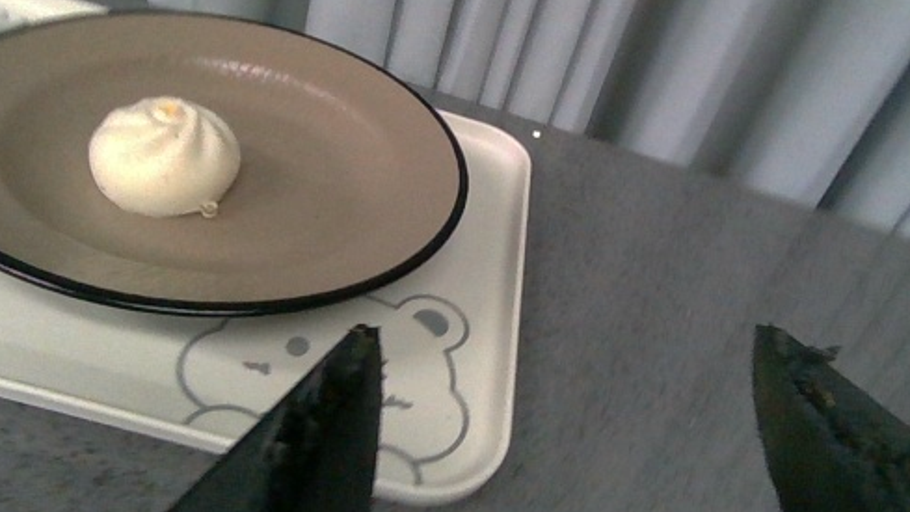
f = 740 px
For the quickest grab of the off-white pleated bun, should the gripper parked at the left or right edge of the picture be used?
A) left
B) right
Answer: A
Left or right: which direction should I push the off-white pleated bun to close its gap with the photo's centre line?
A) left
B) right
Answer: B
